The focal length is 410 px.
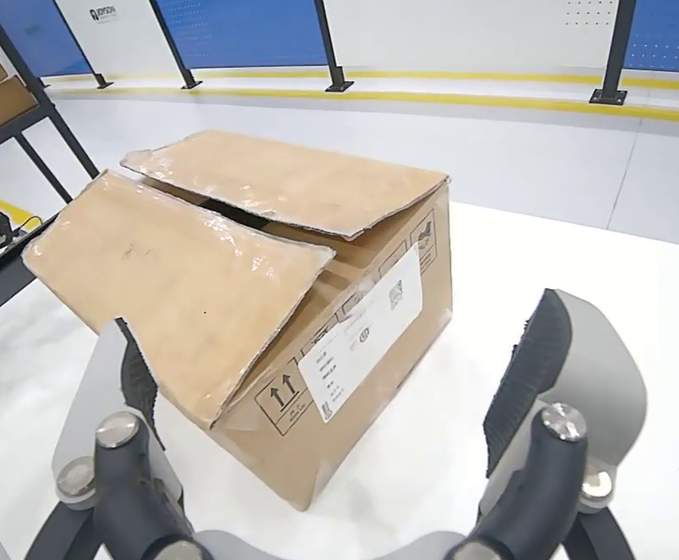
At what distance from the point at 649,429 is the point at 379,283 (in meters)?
0.238

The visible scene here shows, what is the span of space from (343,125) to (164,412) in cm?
195.5

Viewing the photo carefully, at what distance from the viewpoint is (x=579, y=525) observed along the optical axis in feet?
0.259

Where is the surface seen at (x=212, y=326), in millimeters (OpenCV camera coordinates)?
(-75, 30, 246)

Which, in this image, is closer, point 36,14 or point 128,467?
point 128,467

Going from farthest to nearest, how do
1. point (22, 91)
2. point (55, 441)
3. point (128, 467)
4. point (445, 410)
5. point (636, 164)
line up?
point (636, 164), point (22, 91), point (55, 441), point (445, 410), point (128, 467)

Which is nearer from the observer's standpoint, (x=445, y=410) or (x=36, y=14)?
(x=445, y=410)

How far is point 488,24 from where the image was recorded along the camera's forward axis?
6.330ft

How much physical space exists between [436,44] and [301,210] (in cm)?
228.0

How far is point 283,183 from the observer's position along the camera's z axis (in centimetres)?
33.2

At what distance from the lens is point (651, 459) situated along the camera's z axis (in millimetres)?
287

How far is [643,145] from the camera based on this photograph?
1.499 metres

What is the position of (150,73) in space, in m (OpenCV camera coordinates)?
(-1.601, -1.725, 3.423)

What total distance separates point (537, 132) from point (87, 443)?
77.69 inches

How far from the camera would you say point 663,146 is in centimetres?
146.9

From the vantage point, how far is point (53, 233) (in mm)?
376

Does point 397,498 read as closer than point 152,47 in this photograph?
Yes

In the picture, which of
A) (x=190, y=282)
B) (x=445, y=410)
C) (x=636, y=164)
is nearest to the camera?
(x=190, y=282)

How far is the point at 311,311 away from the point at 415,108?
207.5 centimetres

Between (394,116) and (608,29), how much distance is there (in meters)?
1.018

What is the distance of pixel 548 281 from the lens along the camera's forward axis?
41.4 centimetres

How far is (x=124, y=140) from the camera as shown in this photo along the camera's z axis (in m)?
2.622

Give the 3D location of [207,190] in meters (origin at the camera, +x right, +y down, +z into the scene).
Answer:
(-0.105, -0.068, 0.329)
